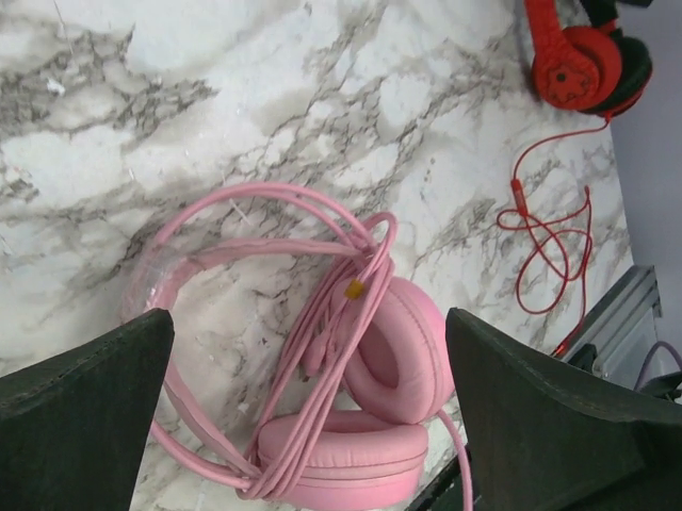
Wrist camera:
**Please determine how far apart the marble table at pixel (33, 159) and the red-and-black headphones at pixel (588, 63) are. [inches] Number only.**
18.9

**From where this photo was taken, how far away is the red-and-black headphones at pixel (588, 63) in inches? Number only.**
17.9

**Estimate the distance from the camera to the marble table at pixel (33, 159). [inches] Number only.**
9.3

**Please tell me the depth of point (149, 160) as seen from the camera. [inches] Number only.**
10.7

**Point (118, 130) closer than point (322, 63)? True or false?**
True.

**Tell me the distance from the viewpoint to point (230, 102). [inches] Number only.**
12.0

**For this image, determine the depth of point (188, 70). [inches] Number only.**
11.3

**How far is point (77, 339) from where the picture was taken in inches? Number only.**
9.8

